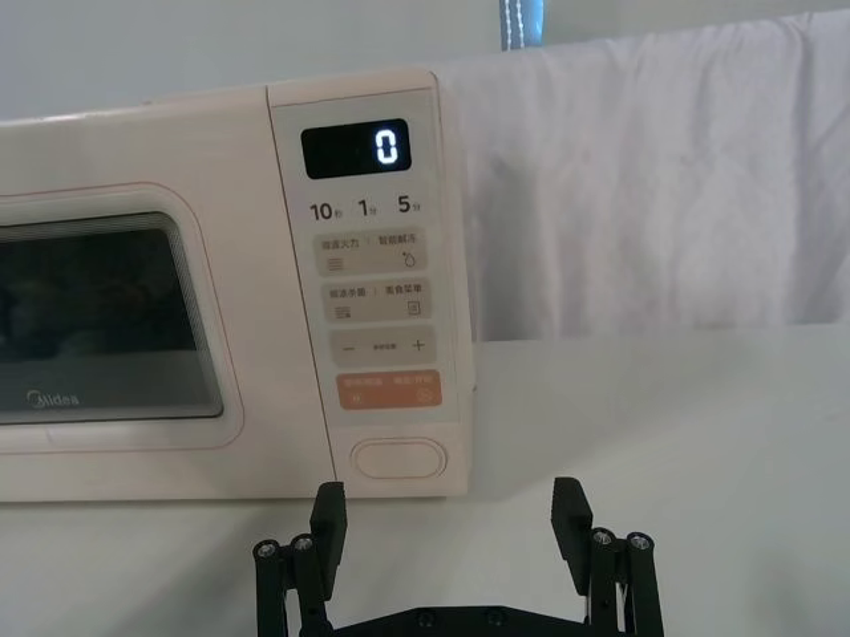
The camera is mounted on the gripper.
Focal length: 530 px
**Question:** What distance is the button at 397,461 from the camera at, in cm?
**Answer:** 31.3

